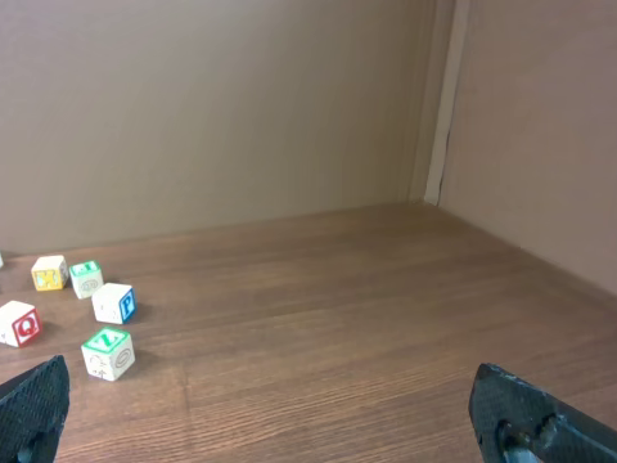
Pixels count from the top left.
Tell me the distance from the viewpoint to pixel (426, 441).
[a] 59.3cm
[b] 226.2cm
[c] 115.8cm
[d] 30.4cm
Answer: d
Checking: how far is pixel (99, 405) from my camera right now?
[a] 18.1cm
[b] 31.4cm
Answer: b
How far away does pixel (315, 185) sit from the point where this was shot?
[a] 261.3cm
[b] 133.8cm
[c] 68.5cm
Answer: c
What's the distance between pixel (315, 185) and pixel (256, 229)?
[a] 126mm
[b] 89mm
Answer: a
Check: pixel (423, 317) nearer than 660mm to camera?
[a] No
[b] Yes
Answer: b
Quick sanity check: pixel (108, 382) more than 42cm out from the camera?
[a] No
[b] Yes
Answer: a
